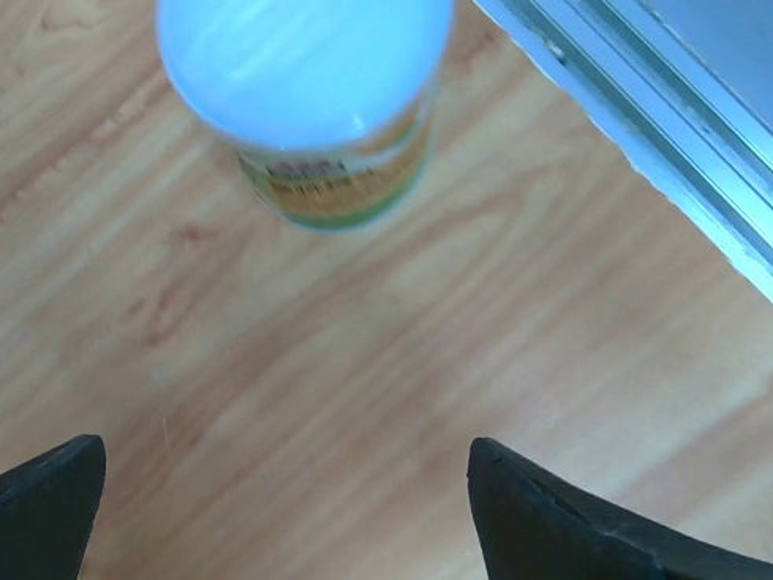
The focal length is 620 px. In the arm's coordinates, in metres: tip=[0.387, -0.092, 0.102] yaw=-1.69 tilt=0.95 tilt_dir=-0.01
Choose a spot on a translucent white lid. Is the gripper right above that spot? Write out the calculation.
Translucent white lid: pixel (280, 73)
Spot straight below the gripper: (328, 442)
Error right in the picture ≈ 0.000 m
Error up in the picture ≈ 0.096 m
Picture right, in the arm's axes = (cos(yaw), sin(yaw)) = (cos(-1.69), sin(-1.69)) = (-0.119, -0.993)
Picture up, in the arm's axes = (-sin(yaw), cos(yaw)) = (0.993, -0.119)
Move = error right * picture right + error up * picture up = 0.000 * (-0.119, -0.993) + 0.096 * (0.993, -0.119) = (0.095, -0.011) m
Target = tip + move = (0.387, -0.092) + (0.095, -0.011) = (0.482, -0.103) m
Length of the move = sqrt(0.095^2 + (-0.011)^2) = 0.096 m
Lined up (within 0.02 m)? 0.096 >= 0.02, so no
